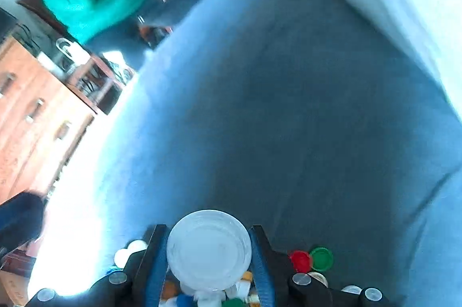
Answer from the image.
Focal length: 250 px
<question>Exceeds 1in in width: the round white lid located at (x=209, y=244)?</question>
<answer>Yes</answer>
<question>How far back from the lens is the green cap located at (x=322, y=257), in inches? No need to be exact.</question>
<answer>Around 11in.</answer>
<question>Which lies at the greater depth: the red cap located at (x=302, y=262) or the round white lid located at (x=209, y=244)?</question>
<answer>I think the red cap.</answer>
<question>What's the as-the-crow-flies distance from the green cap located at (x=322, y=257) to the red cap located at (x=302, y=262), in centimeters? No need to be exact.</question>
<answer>Straight line: 3cm.</answer>
